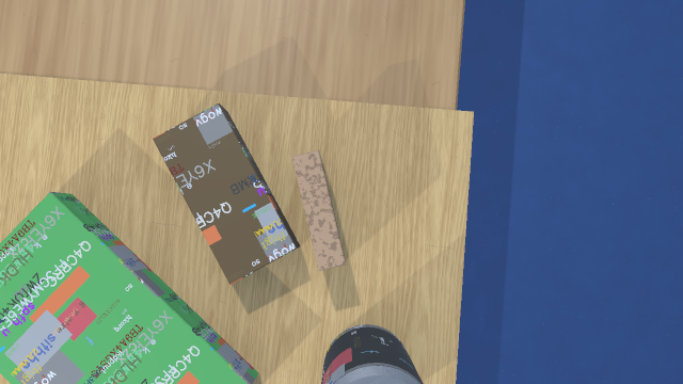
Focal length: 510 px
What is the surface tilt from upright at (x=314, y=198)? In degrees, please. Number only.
90
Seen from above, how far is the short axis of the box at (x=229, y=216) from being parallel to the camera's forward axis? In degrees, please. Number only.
61
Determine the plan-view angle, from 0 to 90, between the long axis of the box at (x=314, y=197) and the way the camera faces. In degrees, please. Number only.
14
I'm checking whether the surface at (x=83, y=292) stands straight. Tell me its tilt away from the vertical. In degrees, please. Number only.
90
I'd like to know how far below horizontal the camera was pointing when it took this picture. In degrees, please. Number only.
86
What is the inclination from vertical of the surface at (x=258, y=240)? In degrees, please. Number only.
90
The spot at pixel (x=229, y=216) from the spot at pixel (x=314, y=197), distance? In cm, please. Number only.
6.3
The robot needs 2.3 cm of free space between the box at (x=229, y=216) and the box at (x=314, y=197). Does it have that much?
No.
